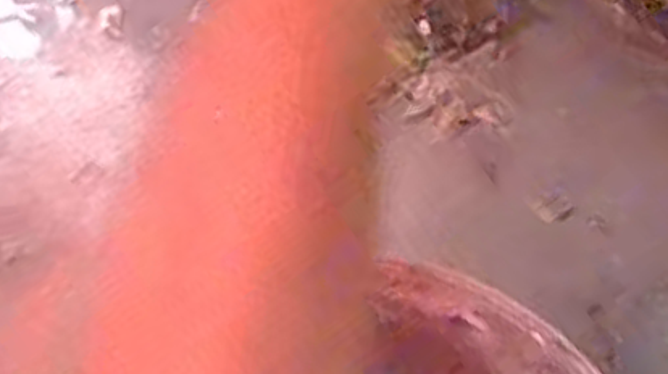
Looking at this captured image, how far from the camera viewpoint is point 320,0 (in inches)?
38.24

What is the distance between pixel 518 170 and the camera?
930 mm

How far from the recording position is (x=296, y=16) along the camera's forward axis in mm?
970

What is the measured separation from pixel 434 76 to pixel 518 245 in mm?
166

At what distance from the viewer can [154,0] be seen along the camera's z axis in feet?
3.176

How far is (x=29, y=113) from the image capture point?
0.920m

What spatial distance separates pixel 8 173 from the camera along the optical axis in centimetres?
90.4

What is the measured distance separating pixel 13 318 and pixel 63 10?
0.276 metres

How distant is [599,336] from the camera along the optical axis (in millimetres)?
908

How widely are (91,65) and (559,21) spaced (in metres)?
0.403

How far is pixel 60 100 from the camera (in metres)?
0.928

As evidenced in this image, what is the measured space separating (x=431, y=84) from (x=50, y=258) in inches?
14.09

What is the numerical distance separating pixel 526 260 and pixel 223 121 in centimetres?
28.5

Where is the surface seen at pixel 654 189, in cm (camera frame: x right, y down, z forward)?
(26.2, 0.2, 90.7)

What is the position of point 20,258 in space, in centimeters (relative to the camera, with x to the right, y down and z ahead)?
(-25.6, 5.9, 88.5)

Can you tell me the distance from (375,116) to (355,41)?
0.229ft

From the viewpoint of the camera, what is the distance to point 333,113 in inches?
37.98

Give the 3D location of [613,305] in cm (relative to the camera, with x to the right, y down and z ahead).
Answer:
(23.0, 9.7, 90.9)
